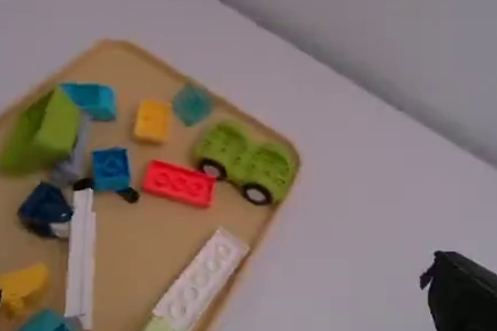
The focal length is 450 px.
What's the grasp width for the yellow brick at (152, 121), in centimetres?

Approx. 3.5 centimetres

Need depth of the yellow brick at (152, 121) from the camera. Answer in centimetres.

Approx. 44.6 centimetres

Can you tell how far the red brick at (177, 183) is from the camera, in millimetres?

Approx. 422 millimetres

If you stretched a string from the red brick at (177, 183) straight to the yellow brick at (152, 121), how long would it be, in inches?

Approx. 2.7 inches

